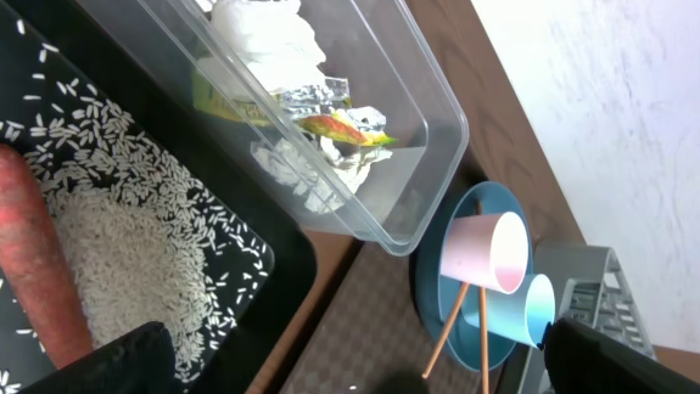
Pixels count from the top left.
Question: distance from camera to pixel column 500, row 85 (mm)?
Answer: 555 millimetres

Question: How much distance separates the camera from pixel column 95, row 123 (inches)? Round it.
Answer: 9 inches

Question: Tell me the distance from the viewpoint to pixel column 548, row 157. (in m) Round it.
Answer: 0.66 metres

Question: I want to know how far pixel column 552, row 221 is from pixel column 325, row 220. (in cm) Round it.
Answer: 54 centimetres

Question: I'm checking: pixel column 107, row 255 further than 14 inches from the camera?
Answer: No

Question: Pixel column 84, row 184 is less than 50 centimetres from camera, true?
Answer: Yes

